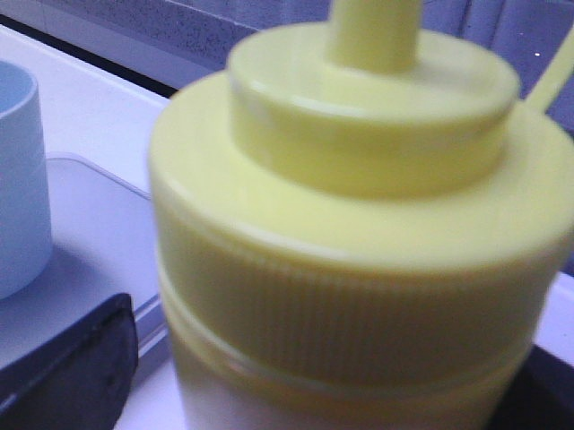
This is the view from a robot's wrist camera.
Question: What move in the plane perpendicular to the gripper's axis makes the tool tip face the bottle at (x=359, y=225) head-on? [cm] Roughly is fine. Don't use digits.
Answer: Right by one centimetre, up by five centimetres

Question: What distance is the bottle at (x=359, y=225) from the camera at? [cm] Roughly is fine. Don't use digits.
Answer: Six centimetres

